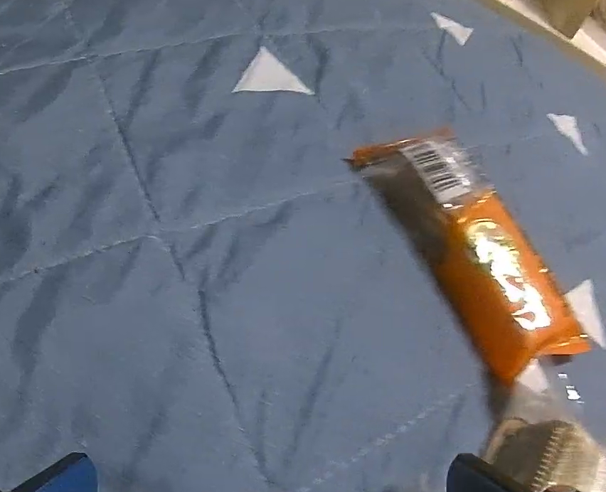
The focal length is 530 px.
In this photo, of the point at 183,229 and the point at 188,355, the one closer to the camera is the point at 188,355.
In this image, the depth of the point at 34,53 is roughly 22.7 cm.
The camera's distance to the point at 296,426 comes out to 17.3 cm.
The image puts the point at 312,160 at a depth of 24.4 cm.
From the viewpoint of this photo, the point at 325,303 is 20.4 cm away.
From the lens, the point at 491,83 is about 34.6 cm away.
